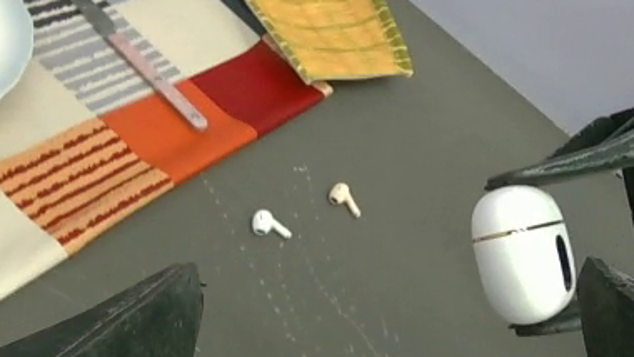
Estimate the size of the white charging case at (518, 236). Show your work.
Real size ≈ 4.2 cm
Edge pixels: (507, 188), (540, 321)
Size in pixels = sqrt((540 - 507)^2 + (321 - 188)^2) = 137 px
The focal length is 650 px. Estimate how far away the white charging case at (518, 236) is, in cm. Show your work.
Distance from the camera = focal length * real size / size in pixels = 650 * 4.2 / 137 = 19.9 cm
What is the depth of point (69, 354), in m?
0.092
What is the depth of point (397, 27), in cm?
67.9
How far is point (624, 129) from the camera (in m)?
0.241
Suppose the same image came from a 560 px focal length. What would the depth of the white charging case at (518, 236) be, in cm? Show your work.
Distance from the camera = focal length * real size / size in pixels = 560 * 4.2 / 137 = 17.2 cm
